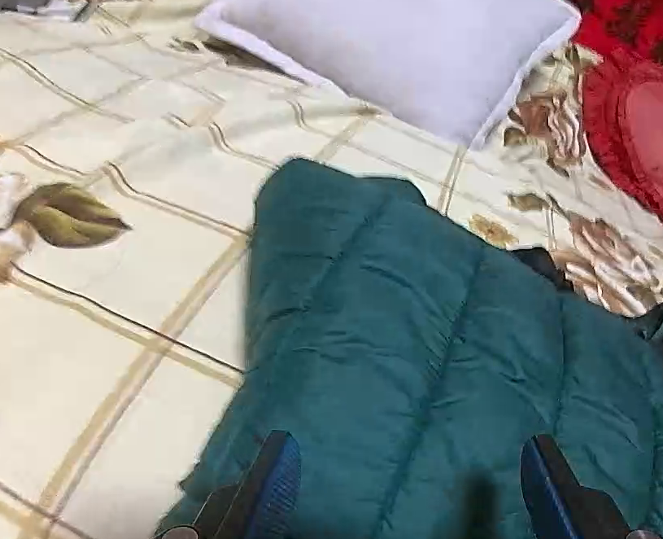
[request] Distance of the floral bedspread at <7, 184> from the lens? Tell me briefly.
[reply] Roughly 10.4 inches.
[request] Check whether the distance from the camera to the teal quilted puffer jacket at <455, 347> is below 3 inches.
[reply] No.
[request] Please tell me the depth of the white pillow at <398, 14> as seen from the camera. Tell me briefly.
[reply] 21.9 inches, roughly.
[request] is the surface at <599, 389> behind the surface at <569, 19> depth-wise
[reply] No.
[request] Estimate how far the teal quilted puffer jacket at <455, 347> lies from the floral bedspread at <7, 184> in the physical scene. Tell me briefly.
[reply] Just about 10.9 inches.
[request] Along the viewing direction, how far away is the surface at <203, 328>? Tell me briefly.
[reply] Its depth is about 8.9 inches.
